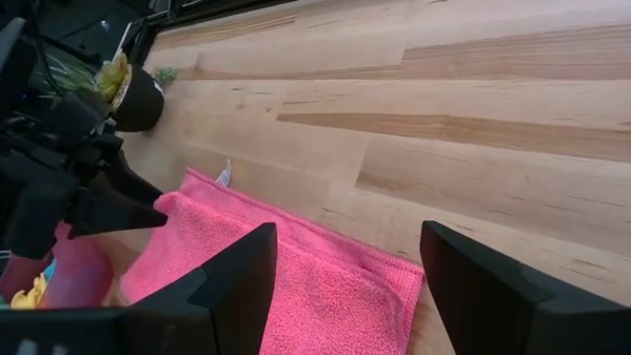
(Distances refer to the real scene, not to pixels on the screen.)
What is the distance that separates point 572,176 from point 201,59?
1.493 ft

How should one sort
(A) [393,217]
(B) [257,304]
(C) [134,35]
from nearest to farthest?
(B) [257,304] → (A) [393,217] → (C) [134,35]

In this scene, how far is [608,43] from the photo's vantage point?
0.18 m

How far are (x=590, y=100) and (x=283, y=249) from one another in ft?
0.73

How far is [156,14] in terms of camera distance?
24.03 inches

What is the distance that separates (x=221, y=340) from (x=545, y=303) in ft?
0.19

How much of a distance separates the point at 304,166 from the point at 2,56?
26.7 centimetres

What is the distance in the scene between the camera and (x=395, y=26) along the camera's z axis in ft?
0.92

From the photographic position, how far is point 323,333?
0.23 meters

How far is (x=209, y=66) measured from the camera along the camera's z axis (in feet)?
1.51

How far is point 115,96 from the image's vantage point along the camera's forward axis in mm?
459

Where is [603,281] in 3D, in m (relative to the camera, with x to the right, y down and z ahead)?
(0.133, 0.048, 0.155)

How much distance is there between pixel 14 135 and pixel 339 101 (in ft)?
0.90

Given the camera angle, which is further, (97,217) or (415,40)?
(97,217)

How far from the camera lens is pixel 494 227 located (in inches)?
7.47

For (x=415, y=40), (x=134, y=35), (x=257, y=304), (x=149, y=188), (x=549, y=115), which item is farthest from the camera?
(x=134, y=35)

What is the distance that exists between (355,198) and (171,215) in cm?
22.9

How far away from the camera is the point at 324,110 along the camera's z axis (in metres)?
0.30

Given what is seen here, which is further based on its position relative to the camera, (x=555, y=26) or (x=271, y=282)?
(x=555, y=26)

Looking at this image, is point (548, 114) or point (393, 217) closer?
point (548, 114)

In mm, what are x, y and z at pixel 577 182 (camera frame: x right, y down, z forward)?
(135, 3, 172)

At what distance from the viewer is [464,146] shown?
0.21 meters

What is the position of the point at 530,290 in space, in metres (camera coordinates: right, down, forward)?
(0.040, 0.021, 0.062)
